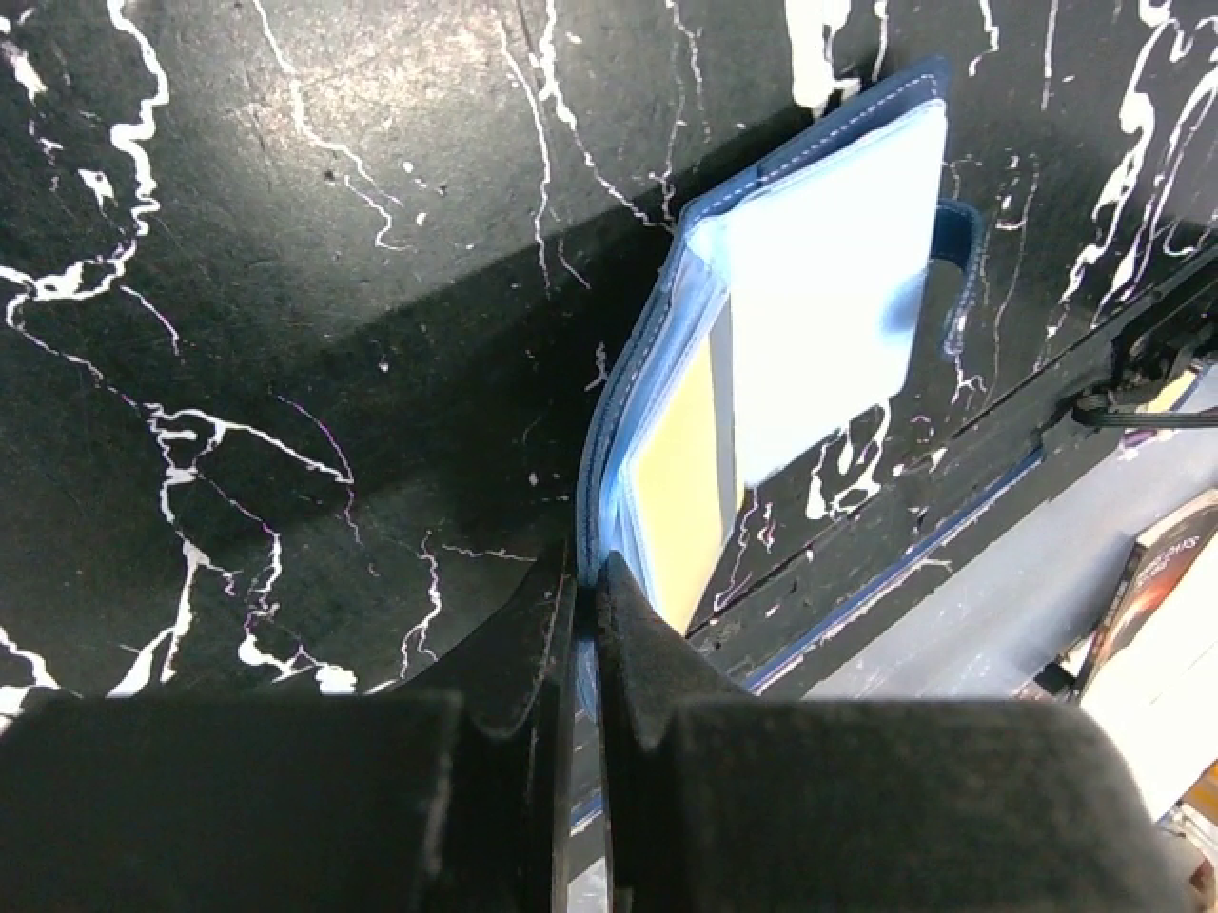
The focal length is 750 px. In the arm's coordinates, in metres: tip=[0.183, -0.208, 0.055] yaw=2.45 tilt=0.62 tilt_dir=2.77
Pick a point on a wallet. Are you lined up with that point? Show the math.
Wallet: at (775, 324)
Where the gripper would land if lowered straight down: (496, 457)
Gap right in the image ≈ 0.073 m
Gap up in the image ≈ 0.017 m
Image right, in the arm's axes = (cos(yaw), sin(yaw)) = (cos(2.45), sin(2.45)) = (-0.770, 0.638)
Image up, in the arm's axes = (-sin(yaw), cos(yaw)) = (-0.638, -0.770)
Move = gap right × image right + gap up × image up = 0.073 × (-0.770, 0.638) + 0.017 × (-0.638, -0.770) = (-0.067, 0.033) m
Target = tip + move = (0.183, -0.208) + (-0.067, 0.033) = (0.116, -0.175) m
Length of the move = √((-0.067)² + 0.033²) = 0.075 m
Lined up (within 0.02 m)? 0.075 ≥ 0.02, so no
